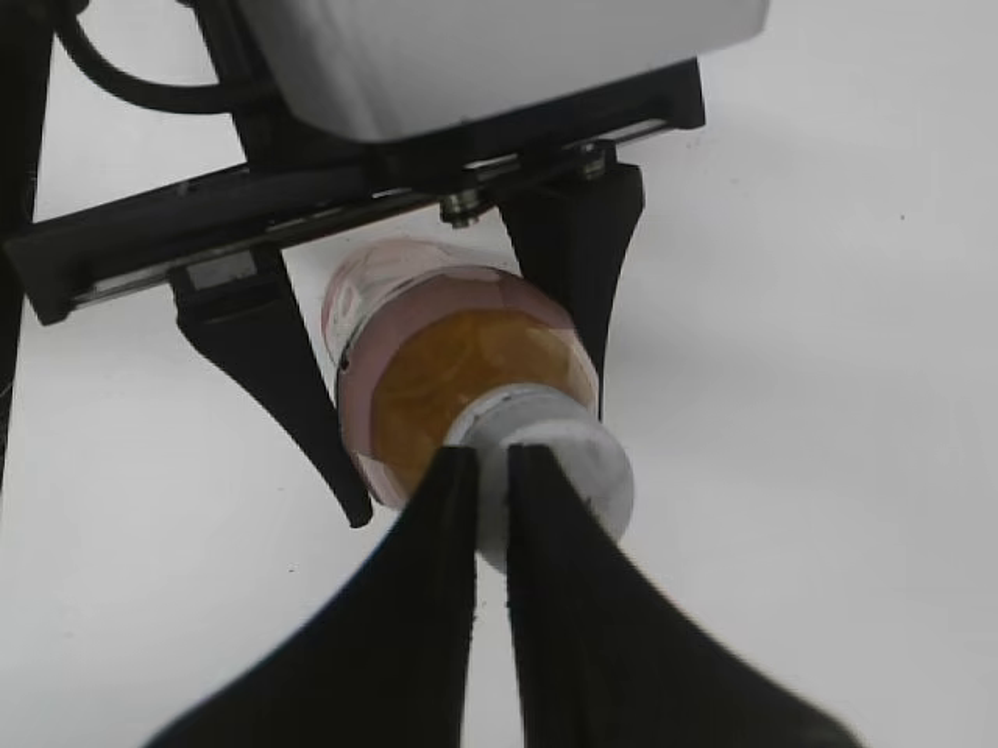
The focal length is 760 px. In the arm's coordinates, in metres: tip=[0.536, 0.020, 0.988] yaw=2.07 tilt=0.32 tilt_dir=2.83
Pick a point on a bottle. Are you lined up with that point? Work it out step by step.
Bottle: at (454, 366)
Where the gripper would land: (370, 307)
Offset right in the image ~ -0.001 m
Offset up in the image ~ 0.015 m (measured parallel to the ground, though from here the point appears below the landing spot)
Image right, in the arm's axes = (cos(yaw), sin(yaw)) = (cos(2.07), sin(2.07)) = (-0.479, 0.878)
Image up, in the arm's axes = (-sin(yaw), cos(yaw)) = (-0.878, -0.479)
Move = offset right * image right + offset up * image up = -0.001 * (-0.479, 0.878) + 0.015 * (-0.878, -0.479) = (-0.013, -0.008) m
Goal = tip + move = (0.536, 0.020) + (-0.013, -0.008) = (0.523, 0.012) m
Length of the move = sqrt((-0.013)**2 + (-0.008)**2) = 0.015 m
Lined up (within 0.02 m)? 0.015 < 0.02, so yes
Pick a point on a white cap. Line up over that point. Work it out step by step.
White cap: at (591, 462)
Where the gripper would land: (370, 307)
Offset right in the image ~ 0.013 m
Offset up in the image ~ 0.009 m (measured parallel to the ground, though from here the point appears below the landing spot)
Image right, in the arm's axes = (cos(yaw), sin(yaw)) = (cos(2.07), sin(2.07)) = (-0.479, 0.878)
Image up, in the arm's axes = (-sin(yaw), cos(yaw)) = (-0.878, -0.479)
Move = offset right * image right + offset up * image up = 0.013 * (-0.479, 0.878) + 0.009 * (-0.878, -0.479) = (-0.014, 0.007) m
Goal = tip + move = (0.536, 0.020) + (-0.014, 0.007) = (0.522, 0.027) m
Length of the move = sqrt((-0.014)**2 + 0.007**2) = 0.016 m
Lined up before moving (within 0.02 m)? 0.016 < 0.02, so yes
